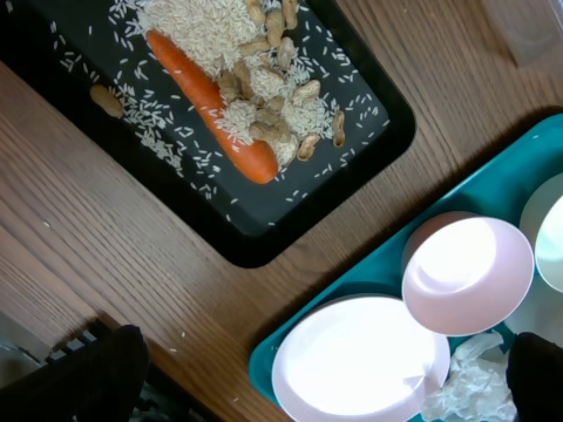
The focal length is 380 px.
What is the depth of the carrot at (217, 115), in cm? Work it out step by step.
Physical size ≈ 13.4 cm
Edge pixels: (147, 34), (272, 179)
Apparent size = √((272 − 147)² + (179 − 34)²) = 191 px
Depth = focal length × physical size / apparent size = 380 × 13.4 / 191 = 26.7 cm
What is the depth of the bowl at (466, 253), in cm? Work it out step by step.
Physical size ≈ 11.4 cm
Edge pixels: (404, 274), (533, 274)
Apparent size = 533 − 404 = 129 px
Depth = focal length × physical size / apparent size = 380 × 11.4 / 129 = 33.6 cm
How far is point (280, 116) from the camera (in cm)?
30.1
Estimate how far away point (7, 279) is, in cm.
33.4
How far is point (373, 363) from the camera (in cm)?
41.5
